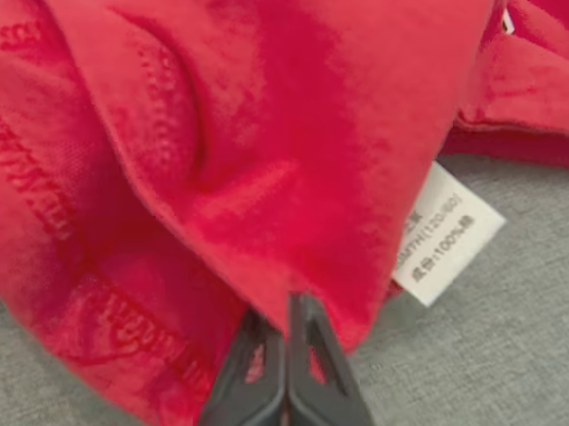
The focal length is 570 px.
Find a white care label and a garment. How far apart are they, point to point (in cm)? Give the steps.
White care label: pixel (455, 222), depth: about 12.3 cm
Garment: pixel (177, 115), depth: about 10.2 cm
Difference in the image plane: about 6.0 cm
Depth difference = 12.3 - 10.2 = 2.1 cm
Total distance = sqrt(difference in the image plane^2 + depth difference^2) = sqrt(6.0^2 + 2.1^2) = 6.4 cm
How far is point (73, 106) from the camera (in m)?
0.092
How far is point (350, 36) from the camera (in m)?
0.108
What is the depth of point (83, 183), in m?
0.094
